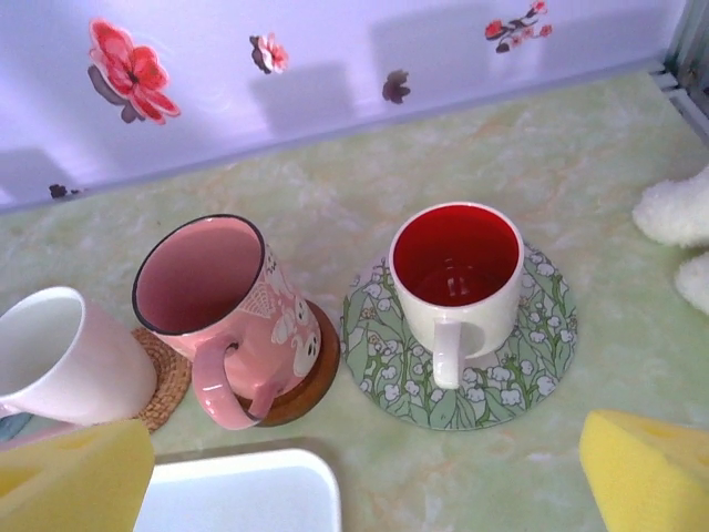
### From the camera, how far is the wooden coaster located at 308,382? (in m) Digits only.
0.324

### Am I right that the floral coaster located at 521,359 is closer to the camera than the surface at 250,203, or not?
yes

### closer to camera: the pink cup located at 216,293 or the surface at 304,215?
pink cup located at 216,293

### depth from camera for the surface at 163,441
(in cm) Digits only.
33.7

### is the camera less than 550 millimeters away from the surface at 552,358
yes

